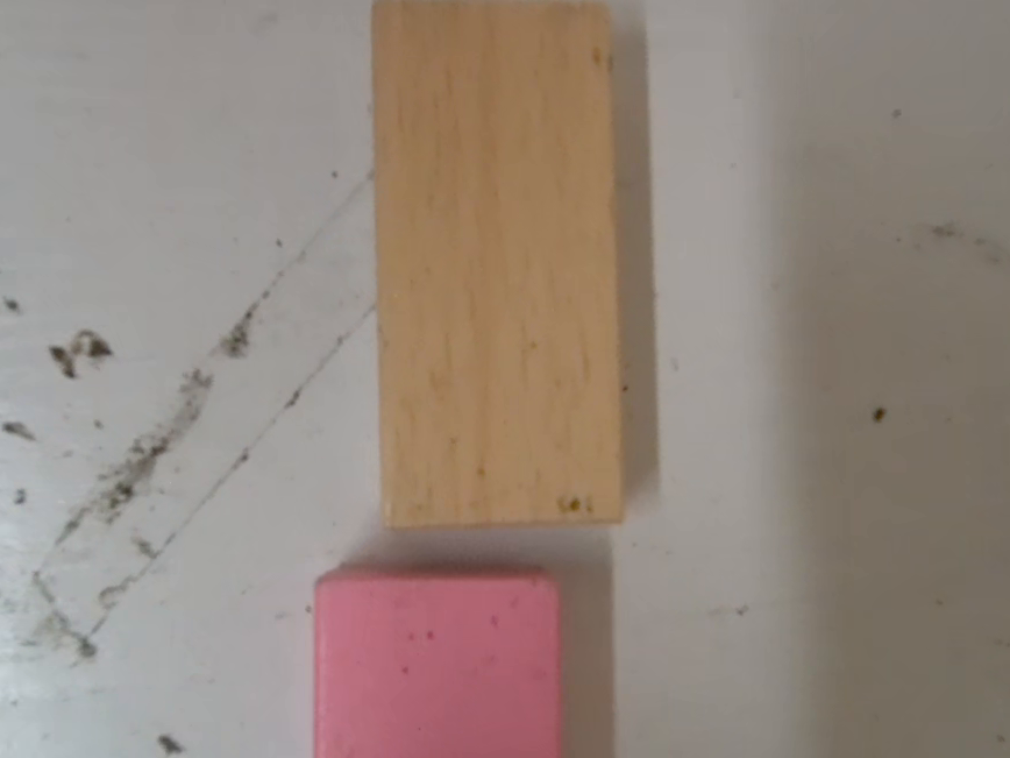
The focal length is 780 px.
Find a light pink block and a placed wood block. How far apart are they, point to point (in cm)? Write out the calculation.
Light pink block: at (434, 756), depth ≈ 8.8 cm
Placed wood block: at (499, 262), depth ≈ 9.3 cm
Offset across the image ≈ 5.3 cm
Depth offset = 9.3 - 8.8 = 0.5 cm
Distance = √(offset across the image² + depth offset²) = √(5.3² + 0.5²) = 5.3 cm
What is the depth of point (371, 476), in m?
0.107
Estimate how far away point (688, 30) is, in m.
0.112
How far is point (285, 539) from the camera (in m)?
0.106
